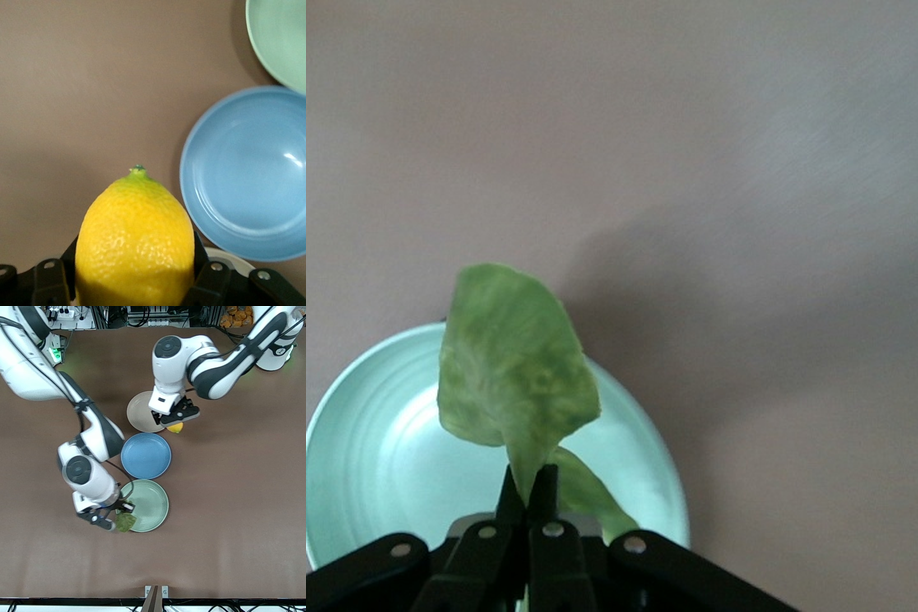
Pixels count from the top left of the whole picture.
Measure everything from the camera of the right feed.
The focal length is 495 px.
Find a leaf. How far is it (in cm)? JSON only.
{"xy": [514, 372], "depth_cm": 14.8}
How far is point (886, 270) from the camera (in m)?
0.215
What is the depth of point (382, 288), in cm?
26.4
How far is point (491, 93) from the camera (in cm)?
24.1
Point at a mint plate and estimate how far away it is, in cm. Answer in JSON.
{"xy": [372, 460], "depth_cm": 26.9}
